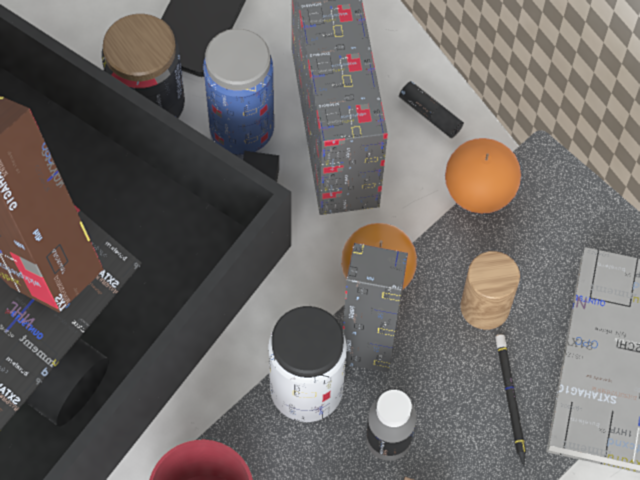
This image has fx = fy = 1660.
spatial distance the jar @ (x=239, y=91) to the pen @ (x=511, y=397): 1.3 feet
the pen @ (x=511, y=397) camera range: 5.1 feet
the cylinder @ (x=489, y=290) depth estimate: 5.0 feet
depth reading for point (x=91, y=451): 4.7 feet
